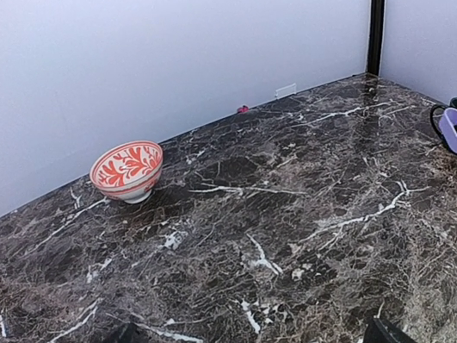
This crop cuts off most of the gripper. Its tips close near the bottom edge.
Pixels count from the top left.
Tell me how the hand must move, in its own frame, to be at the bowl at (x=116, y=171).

Left by 21.3 cm / down by 7.3 cm / forward by 34.2 cm

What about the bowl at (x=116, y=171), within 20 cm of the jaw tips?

No

